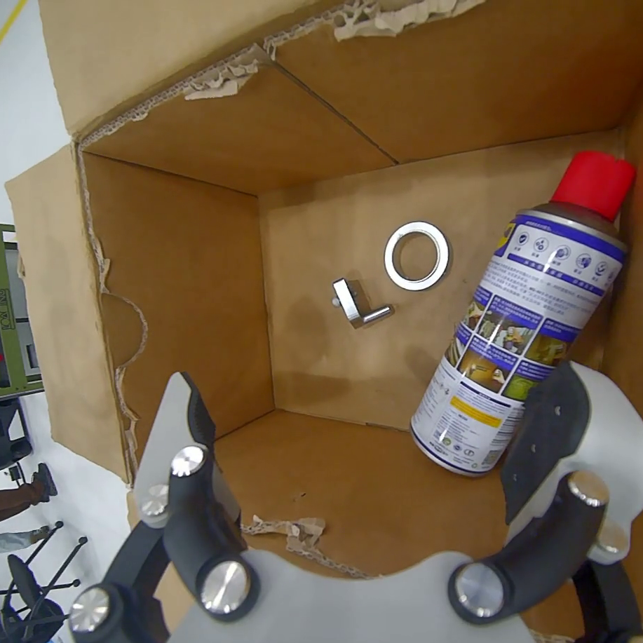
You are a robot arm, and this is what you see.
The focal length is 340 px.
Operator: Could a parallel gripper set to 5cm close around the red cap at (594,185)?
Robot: Yep
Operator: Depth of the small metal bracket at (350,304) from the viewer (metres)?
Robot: I'd estimate 0.269m.
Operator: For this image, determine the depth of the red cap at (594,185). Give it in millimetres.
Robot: Somewhere near 165mm.
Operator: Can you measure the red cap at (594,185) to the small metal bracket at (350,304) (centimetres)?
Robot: Close to 17.4cm.
